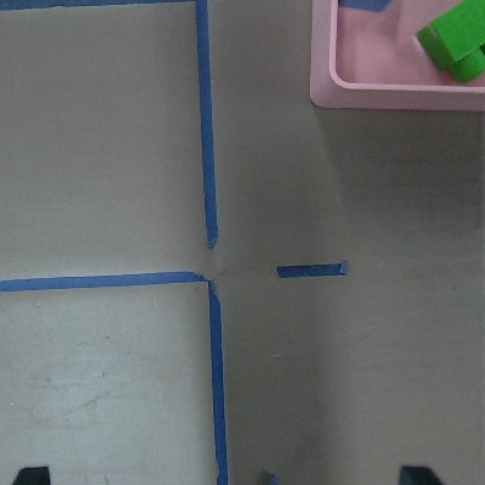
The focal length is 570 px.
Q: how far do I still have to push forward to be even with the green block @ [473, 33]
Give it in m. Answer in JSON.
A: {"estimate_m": 0.311}
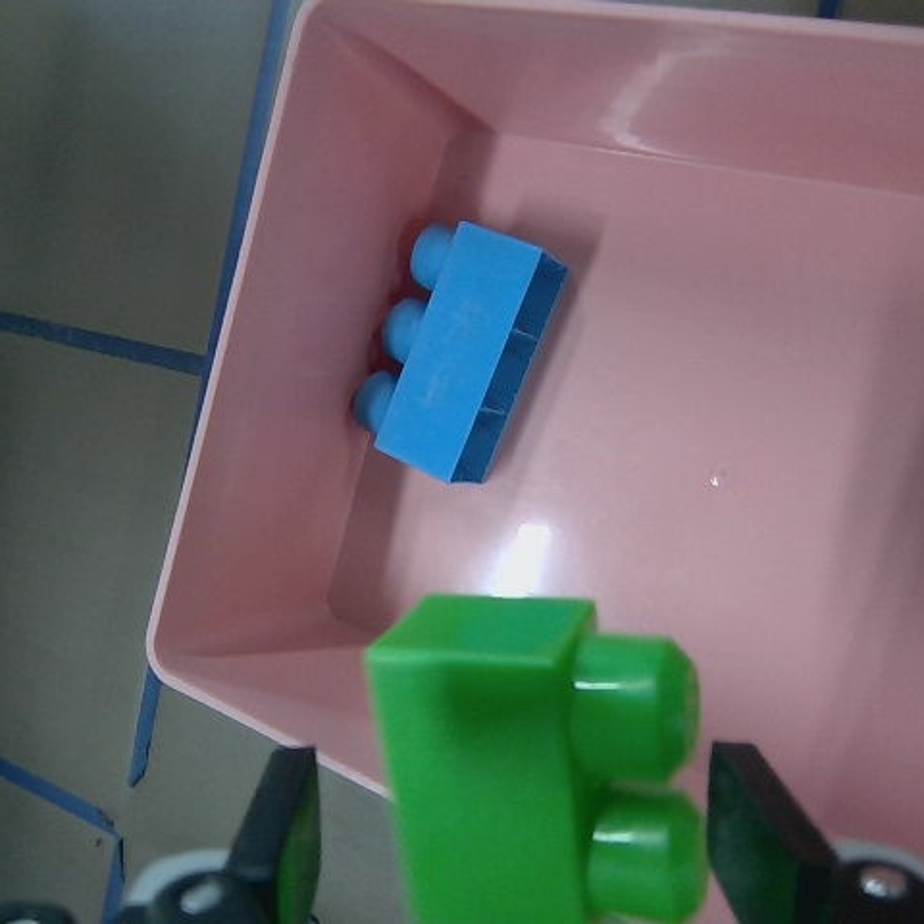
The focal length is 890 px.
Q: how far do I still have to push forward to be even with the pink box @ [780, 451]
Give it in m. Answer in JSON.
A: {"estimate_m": 0.170}
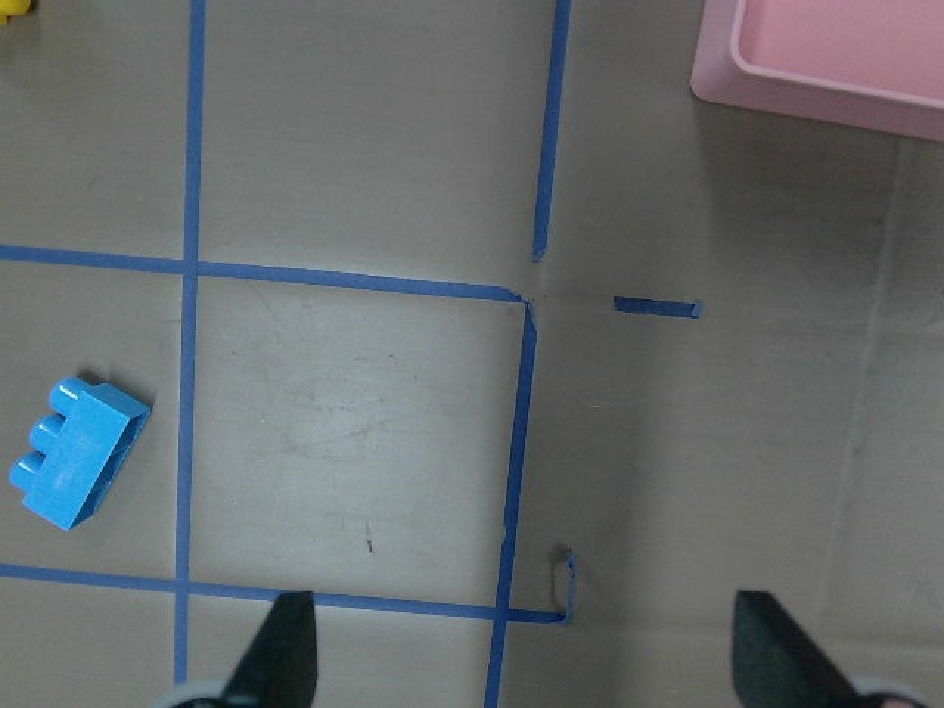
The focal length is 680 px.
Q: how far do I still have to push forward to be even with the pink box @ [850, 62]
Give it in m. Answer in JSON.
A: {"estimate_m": 0.312}
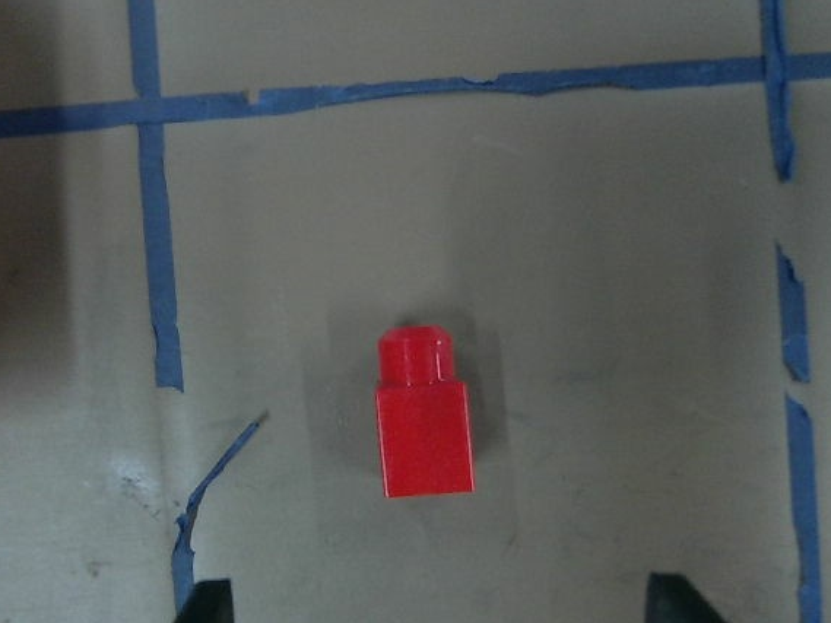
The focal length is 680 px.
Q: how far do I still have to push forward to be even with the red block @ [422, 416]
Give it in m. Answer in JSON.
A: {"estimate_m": 0.071}
